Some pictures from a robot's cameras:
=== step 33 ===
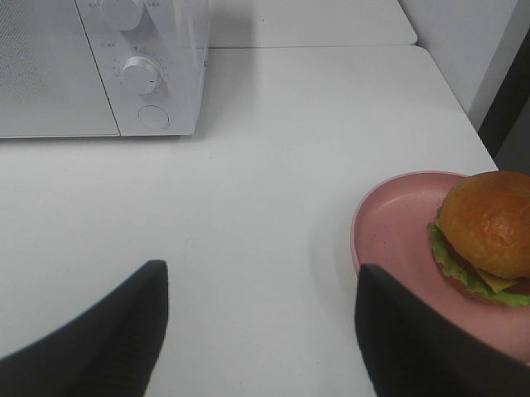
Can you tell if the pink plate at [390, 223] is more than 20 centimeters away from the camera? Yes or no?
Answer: Yes.
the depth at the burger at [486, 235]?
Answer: 33.1 centimeters.
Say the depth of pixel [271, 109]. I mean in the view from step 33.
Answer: 57.6 centimeters.
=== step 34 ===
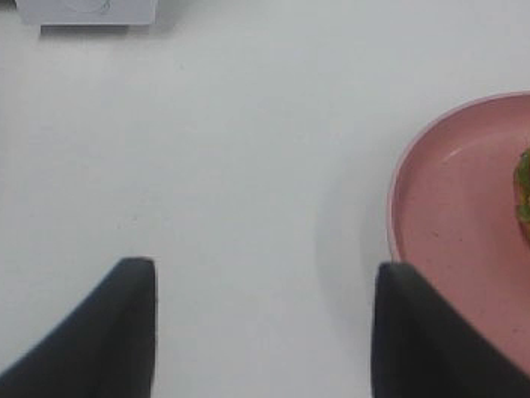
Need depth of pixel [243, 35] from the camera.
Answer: 52.7 centimeters.
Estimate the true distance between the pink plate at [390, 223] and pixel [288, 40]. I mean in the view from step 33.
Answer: 40.0 centimeters.
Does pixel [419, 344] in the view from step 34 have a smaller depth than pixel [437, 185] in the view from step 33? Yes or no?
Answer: Yes.
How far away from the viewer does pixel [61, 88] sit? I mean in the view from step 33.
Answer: 46.6 centimeters.
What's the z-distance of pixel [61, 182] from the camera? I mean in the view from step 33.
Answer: 49.0 centimeters.
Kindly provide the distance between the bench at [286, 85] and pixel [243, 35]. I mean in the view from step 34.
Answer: 5.9 centimeters.
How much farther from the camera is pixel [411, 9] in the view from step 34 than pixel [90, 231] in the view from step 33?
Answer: 9.7 centimeters.
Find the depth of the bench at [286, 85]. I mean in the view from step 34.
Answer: 49.6 centimeters.
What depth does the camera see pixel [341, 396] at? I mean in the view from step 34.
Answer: 37.2 centimeters.
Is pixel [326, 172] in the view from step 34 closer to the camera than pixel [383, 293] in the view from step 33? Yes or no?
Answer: No.
